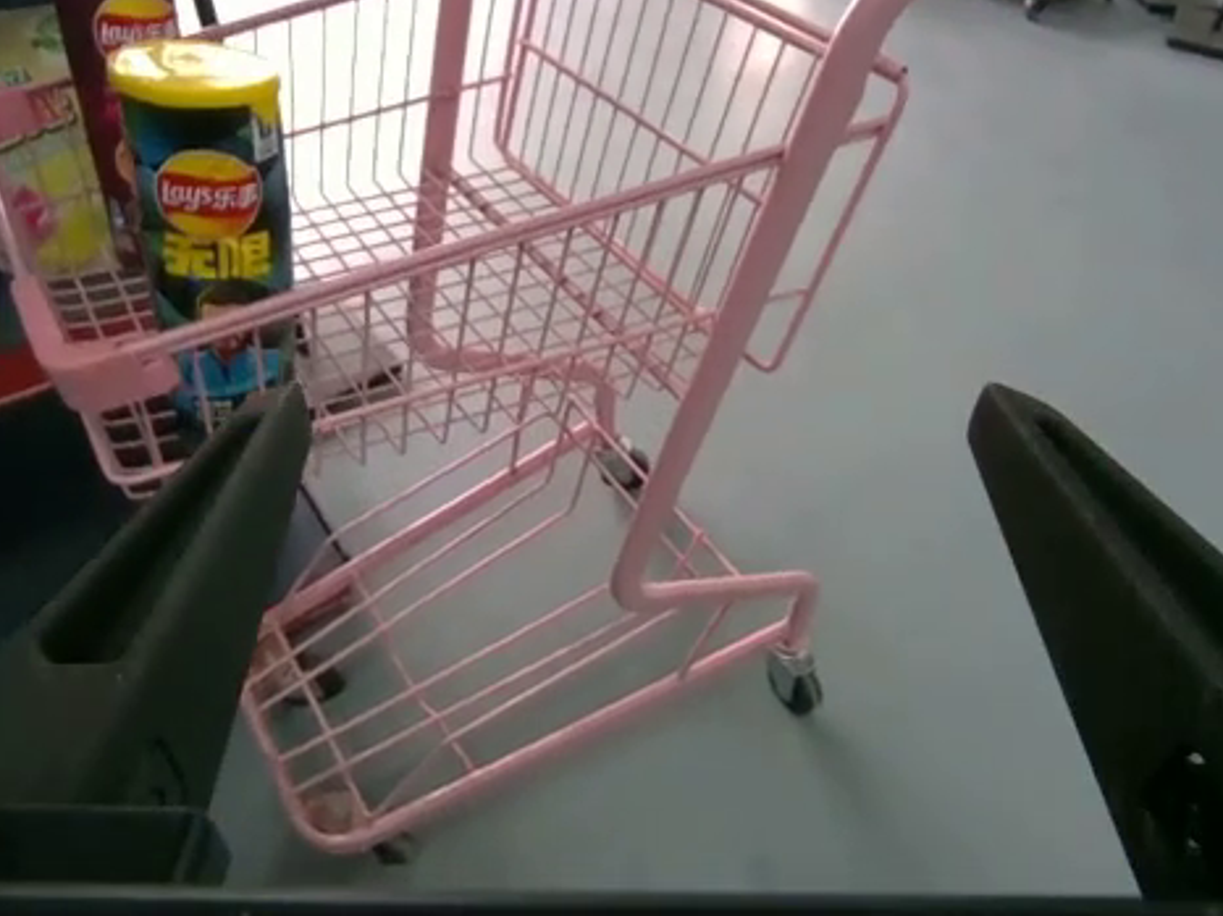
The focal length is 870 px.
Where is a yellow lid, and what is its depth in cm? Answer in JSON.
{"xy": [179, 74], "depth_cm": 34.7}
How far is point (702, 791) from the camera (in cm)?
101.6
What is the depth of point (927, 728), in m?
1.08
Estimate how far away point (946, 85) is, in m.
2.17
